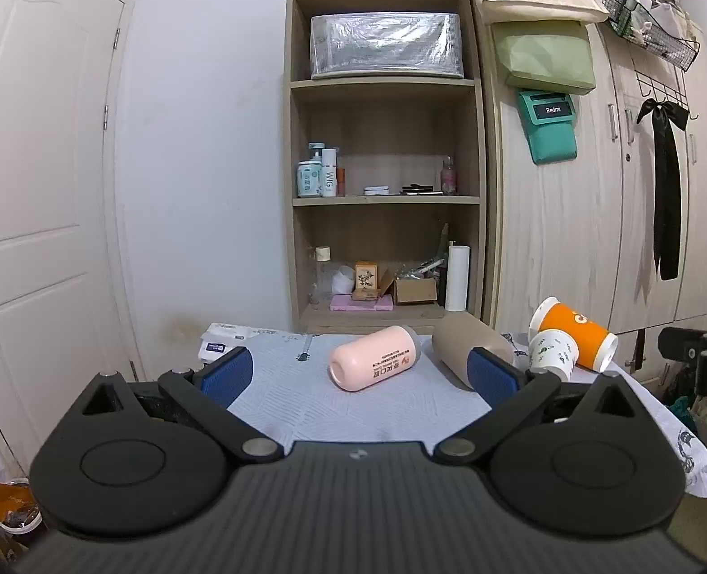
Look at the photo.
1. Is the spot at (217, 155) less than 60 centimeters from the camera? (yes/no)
no
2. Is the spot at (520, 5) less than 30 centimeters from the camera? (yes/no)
no
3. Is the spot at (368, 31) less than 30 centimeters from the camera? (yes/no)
no
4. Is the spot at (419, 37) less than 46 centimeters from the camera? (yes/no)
no
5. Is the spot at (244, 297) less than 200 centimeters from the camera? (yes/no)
yes
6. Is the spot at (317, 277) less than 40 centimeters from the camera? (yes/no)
no
